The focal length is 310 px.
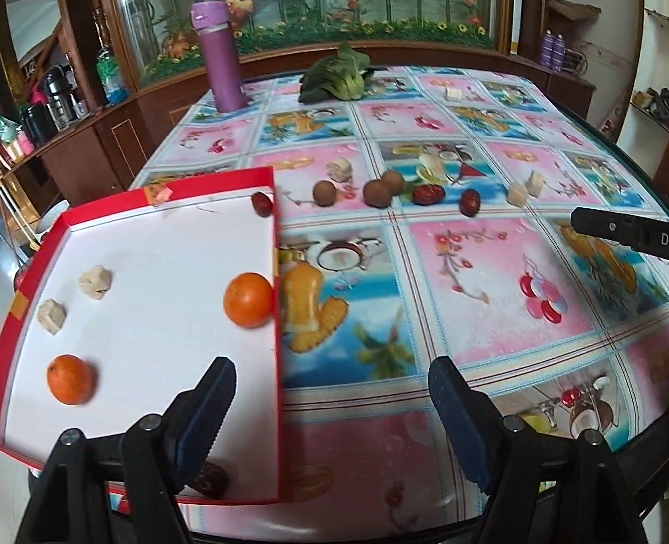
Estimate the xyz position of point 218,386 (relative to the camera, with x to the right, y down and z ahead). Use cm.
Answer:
(-3.9, 3.8, 9.2)

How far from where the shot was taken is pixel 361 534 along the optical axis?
107mm

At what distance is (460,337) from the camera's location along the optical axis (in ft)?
0.58

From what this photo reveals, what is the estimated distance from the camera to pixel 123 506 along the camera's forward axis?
0.11 m

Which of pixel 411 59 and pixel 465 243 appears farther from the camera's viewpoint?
pixel 411 59

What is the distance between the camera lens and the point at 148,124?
3.805ft

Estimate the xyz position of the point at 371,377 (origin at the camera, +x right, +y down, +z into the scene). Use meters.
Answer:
(0.021, 0.059, 0.166)

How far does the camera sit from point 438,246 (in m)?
0.23

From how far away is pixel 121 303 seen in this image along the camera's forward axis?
0.20m

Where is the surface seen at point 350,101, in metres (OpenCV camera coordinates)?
(0.028, -0.284, 0.455)

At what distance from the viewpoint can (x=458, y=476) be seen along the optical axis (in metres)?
0.12

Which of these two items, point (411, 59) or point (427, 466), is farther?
point (411, 59)

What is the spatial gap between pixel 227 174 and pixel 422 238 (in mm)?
184

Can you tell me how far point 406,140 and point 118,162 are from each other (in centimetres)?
143.3

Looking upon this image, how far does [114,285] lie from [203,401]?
0.20 metres

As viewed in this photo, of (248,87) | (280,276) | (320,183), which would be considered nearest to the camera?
(280,276)

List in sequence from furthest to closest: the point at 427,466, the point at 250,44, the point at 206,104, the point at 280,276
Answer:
the point at 250,44, the point at 206,104, the point at 280,276, the point at 427,466

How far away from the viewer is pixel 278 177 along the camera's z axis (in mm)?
308

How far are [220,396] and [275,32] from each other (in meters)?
1.48

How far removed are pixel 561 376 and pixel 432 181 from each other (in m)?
0.22

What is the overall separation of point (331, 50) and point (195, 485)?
4.607ft

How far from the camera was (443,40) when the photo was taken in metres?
1.08

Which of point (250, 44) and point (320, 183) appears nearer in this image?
point (320, 183)
